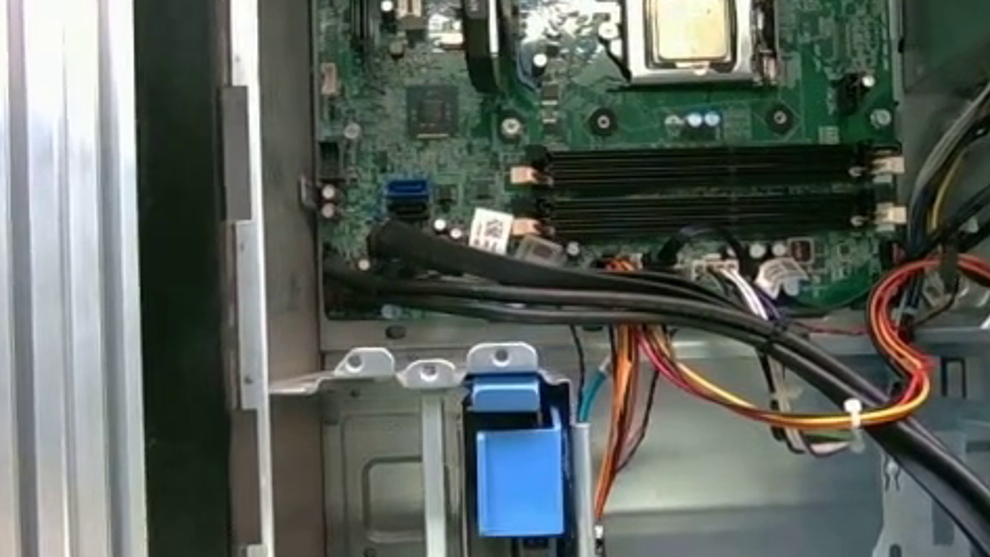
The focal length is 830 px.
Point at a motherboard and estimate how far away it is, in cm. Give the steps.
Location: (639, 28)
Opposite edges: (315, 61), (890, 61)
Span in pixels = 890 - 315 = 575 px
Physical span ≈ 24.4 cm
Depth = focal length · physical span / span in pixels = 830 · 24.4 / 575 = 35.2 cm
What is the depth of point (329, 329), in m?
0.349
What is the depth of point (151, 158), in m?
0.187
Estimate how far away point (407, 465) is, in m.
0.357
